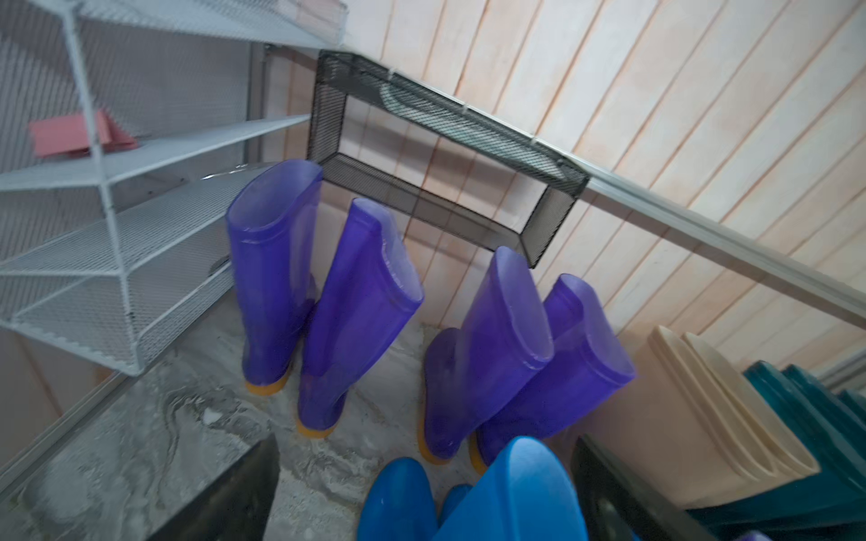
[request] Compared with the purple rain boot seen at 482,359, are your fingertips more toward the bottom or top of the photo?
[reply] The fingertips are closer to the bottom edge than the purple rain boot seen at 482,359.
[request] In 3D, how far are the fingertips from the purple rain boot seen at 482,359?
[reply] It measures 22.9 cm.
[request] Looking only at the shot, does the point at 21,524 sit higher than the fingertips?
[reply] No.
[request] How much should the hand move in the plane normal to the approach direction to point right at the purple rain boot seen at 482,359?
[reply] The gripper should go 5.9 cm right and 12.6 cm down.
